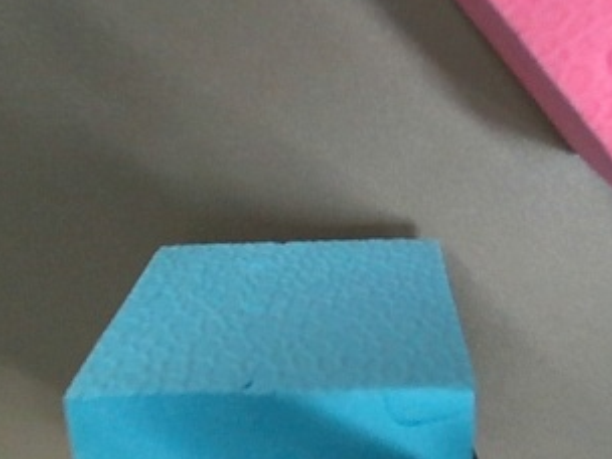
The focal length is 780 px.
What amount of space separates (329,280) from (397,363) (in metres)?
0.032

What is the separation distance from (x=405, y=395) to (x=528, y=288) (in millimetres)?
72

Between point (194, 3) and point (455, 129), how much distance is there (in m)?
0.060

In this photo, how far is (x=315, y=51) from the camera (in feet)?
0.520

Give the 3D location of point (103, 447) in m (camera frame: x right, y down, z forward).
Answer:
(-0.029, 0.031, 0.116)

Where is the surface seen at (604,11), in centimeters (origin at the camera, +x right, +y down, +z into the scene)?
(3.9, -2.8, 9.7)

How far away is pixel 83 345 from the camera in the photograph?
0.609ft

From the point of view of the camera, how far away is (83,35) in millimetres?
162

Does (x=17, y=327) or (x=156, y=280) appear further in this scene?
(x=17, y=327)

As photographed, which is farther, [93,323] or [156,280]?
[93,323]

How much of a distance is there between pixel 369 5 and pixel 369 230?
0.158 feet

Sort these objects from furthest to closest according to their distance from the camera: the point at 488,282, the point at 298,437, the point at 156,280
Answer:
the point at 488,282 > the point at 156,280 > the point at 298,437

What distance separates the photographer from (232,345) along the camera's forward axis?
0.411 feet

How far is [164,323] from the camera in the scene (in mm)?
134

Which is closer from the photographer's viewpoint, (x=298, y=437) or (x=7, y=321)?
(x=298, y=437)

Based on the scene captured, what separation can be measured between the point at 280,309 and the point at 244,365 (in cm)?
1.9

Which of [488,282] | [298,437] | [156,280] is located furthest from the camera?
[488,282]

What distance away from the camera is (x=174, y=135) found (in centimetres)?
16.7

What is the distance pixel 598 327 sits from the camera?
174mm

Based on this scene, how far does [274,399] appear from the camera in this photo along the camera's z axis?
0.113 meters

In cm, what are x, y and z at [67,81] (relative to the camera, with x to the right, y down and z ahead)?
(-5.0, -3.1, 16.5)

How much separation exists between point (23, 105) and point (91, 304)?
4.7cm

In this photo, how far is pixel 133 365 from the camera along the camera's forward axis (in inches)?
4.79
